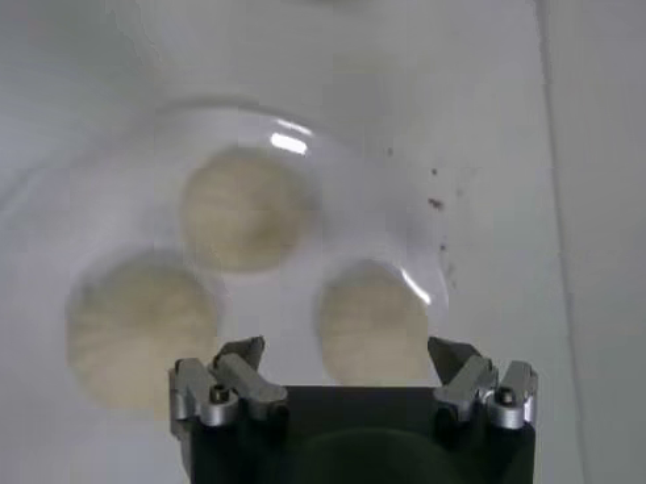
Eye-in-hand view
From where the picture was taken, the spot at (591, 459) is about 0.382 m away.
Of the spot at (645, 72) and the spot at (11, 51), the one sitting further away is the spot at (645, 72).
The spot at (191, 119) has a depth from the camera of 0.286 m.
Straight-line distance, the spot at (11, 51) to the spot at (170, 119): 0.102 m.
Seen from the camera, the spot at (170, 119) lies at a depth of 0.282 m.
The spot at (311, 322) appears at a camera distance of 0.311 m.
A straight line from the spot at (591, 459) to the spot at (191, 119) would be 0.442 m long.
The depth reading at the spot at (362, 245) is 0.326 m.
